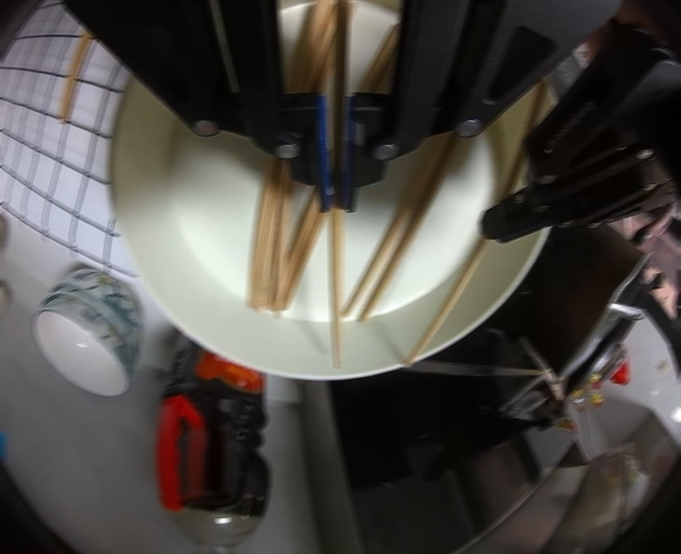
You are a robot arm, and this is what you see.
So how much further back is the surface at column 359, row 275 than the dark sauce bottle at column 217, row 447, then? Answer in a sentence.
Relative to the dark sauce bottle at column 217, row 447, the surface at column 359, row 275 is further back by 7 centimetres.
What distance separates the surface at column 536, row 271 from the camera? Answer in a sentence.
In camera coordinates, the surface at column 536, row 271 has a depth of 21 centimetres.
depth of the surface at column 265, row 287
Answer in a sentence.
From where the picture was taken, the surface at column 265, row 287 is about 20 centimetres away.
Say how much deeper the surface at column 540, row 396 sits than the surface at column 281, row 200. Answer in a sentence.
How much farther the surface at column 540, row 396 is than the surface at column 281, row 200 from the camera: 52 centimetres.
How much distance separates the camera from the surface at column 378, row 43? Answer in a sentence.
From the lens, the surface at column 378, row 43 is about 12 centimetres away.
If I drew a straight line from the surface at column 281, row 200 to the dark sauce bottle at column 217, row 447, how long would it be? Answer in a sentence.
The distance separating the surface at column 281, row 200 and the dark sauce bottle at column 217, row 447 is roughly 19 centimetres.
